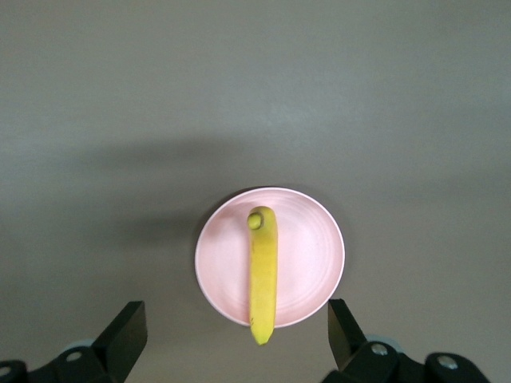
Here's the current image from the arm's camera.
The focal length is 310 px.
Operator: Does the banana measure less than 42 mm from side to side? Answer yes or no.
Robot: Yes.
